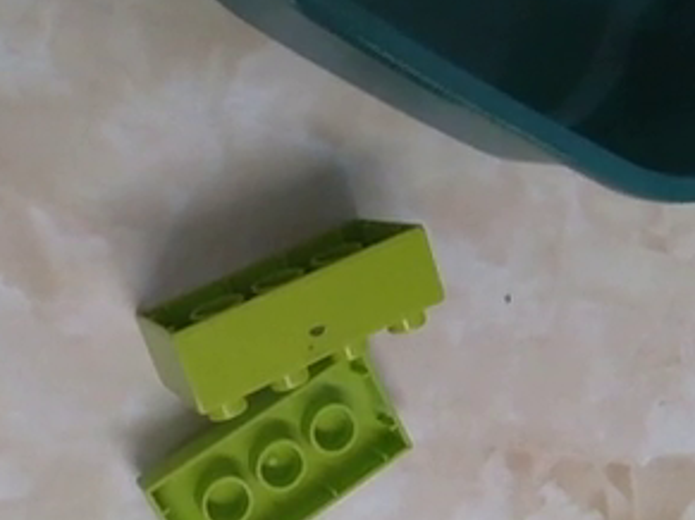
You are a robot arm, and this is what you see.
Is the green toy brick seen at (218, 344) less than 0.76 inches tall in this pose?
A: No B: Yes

A

